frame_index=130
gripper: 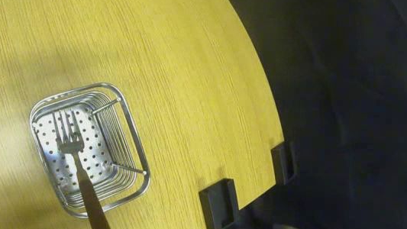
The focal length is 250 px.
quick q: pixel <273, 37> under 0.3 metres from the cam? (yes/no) no
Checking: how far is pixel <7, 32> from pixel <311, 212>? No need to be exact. roughly 1.09 metres
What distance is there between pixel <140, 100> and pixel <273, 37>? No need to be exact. roughly 0.43 metres
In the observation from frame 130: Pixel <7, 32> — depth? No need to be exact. roughly 0.22 metres
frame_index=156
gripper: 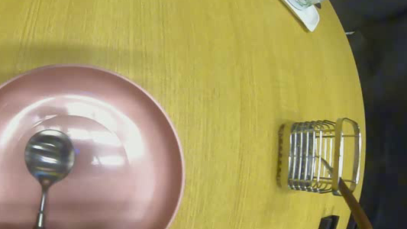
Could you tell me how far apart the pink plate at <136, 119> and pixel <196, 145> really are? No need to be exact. roughly 0.08 metres
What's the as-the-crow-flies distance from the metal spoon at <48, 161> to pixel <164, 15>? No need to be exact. roughly 0.24 metres
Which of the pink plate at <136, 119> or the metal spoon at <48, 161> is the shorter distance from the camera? the metal spoon
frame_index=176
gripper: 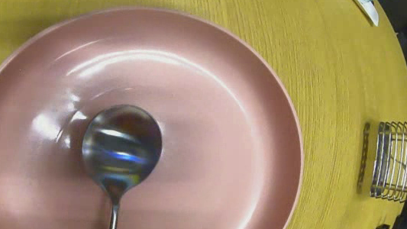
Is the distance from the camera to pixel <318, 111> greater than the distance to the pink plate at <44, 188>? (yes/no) yes
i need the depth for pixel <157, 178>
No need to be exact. roughly 0.14 metres
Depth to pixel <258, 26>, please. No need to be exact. roughly 0.21 metres
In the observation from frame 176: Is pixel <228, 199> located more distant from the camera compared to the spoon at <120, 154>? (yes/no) yes
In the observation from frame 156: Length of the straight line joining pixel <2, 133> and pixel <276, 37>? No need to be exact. roughly 0.43 metres
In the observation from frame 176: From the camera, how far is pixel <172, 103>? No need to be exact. roughly 0.15 metres
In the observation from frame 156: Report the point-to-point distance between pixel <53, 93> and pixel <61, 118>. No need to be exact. roughly 0.03 metres
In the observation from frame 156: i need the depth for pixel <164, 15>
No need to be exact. roughly 0.30 metres
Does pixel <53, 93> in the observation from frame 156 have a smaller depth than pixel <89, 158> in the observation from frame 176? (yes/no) no
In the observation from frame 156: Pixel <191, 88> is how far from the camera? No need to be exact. roughly 0.29 metres
